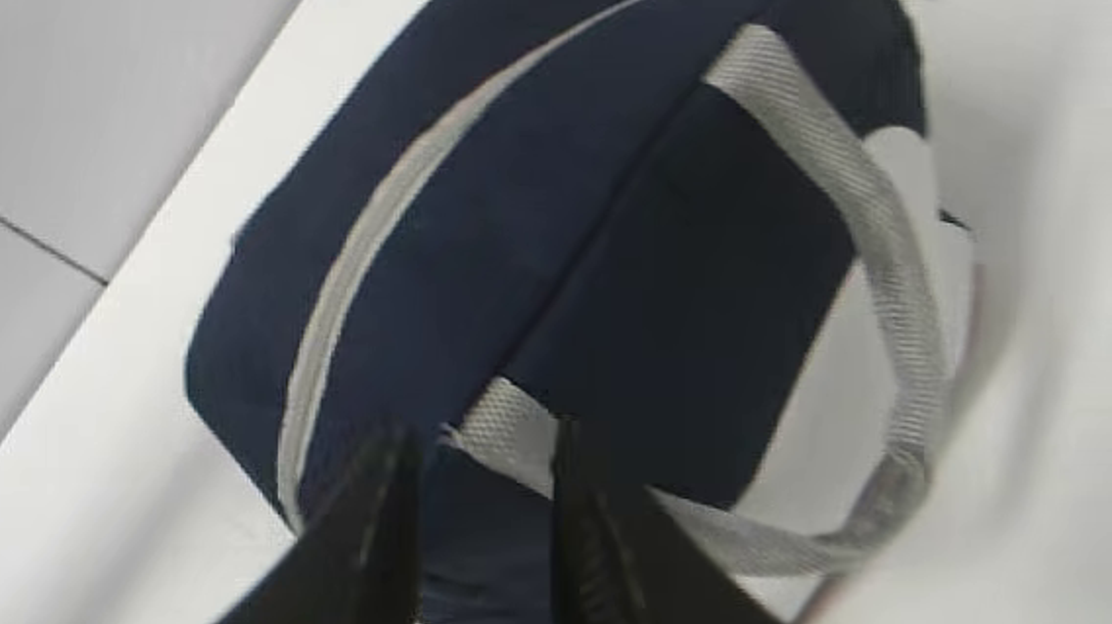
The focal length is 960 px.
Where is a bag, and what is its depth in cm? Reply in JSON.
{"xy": [596, 200], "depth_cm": 24.2}
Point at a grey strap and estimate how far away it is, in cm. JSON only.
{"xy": [509, 429], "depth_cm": 22.8}
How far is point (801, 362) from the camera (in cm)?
28.2
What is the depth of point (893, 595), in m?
0.348
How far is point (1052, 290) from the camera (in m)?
0.370
